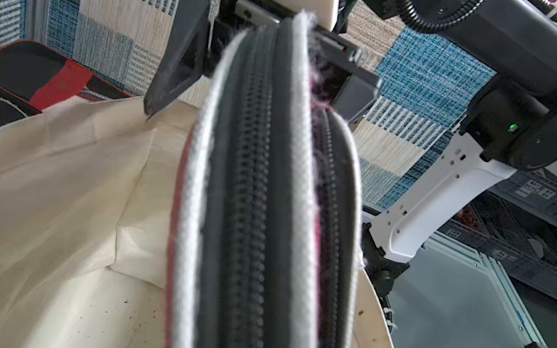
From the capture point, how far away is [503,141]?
430 mm

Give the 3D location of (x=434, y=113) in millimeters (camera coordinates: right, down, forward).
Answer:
(318, -120, 770)

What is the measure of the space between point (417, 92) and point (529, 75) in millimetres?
375

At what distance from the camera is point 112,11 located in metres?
0.679

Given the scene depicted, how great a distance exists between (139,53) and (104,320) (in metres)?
0.549

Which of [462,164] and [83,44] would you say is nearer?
[462,164]

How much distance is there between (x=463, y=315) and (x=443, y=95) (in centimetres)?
41.8

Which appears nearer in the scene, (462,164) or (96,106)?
(96,106)

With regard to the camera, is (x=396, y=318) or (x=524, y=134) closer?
(x=524, y=134)

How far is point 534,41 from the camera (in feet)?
1.156

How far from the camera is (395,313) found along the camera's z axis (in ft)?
2.180

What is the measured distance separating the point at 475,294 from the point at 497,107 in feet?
1.751

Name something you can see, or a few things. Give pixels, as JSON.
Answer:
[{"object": "red band", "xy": [64, 83]}]

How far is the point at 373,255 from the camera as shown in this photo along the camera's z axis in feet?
1.798

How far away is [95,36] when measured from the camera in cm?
71.1

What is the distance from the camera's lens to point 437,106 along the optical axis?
0.762 metres

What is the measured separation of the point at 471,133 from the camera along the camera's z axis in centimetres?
46.9

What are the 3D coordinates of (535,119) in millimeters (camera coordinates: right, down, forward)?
(270, -55, 409)
